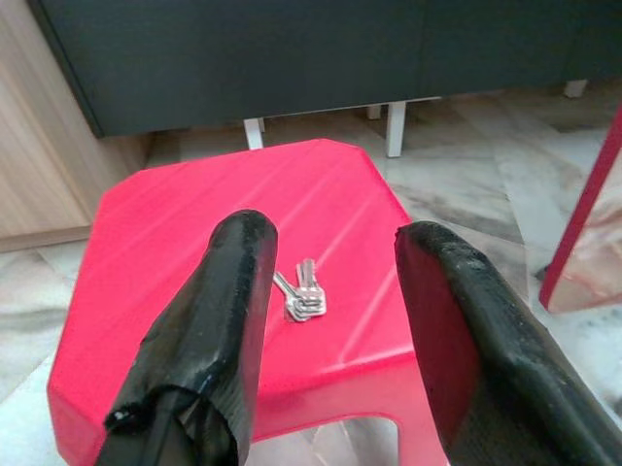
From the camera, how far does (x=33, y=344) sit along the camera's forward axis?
29.82 inches

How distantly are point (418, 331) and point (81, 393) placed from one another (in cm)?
22.9

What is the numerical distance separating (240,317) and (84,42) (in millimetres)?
918

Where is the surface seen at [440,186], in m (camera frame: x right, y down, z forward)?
(0.356, -0.105, 1.023)

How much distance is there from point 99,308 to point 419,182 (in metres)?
0.911

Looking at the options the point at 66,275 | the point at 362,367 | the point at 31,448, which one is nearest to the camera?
the point at 362,367

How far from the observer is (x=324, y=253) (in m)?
0.284

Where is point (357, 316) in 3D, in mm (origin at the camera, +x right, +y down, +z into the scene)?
(32, 56, 244)

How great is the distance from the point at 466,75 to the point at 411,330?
98.0 centimetres

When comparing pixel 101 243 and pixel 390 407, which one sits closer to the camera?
pixel 390 407

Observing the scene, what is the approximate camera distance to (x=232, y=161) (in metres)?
0.396

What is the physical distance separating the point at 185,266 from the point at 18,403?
0.622 meters

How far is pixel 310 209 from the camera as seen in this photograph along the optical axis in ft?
1.065

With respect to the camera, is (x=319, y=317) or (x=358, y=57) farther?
(x=358, y=57)

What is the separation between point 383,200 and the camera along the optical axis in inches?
12.80

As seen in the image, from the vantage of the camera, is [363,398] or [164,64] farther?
[164,64]

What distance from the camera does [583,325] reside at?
699mm

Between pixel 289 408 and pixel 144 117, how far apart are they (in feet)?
2.741

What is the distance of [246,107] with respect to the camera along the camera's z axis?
2.968 feet

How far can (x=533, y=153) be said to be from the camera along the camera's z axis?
110.5cm

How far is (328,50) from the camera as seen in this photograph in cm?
84.5

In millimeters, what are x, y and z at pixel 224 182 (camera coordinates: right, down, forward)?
(-77, -42, 370)

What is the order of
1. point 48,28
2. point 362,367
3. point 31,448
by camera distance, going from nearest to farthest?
point 362,367, point 31,448, point 48,28
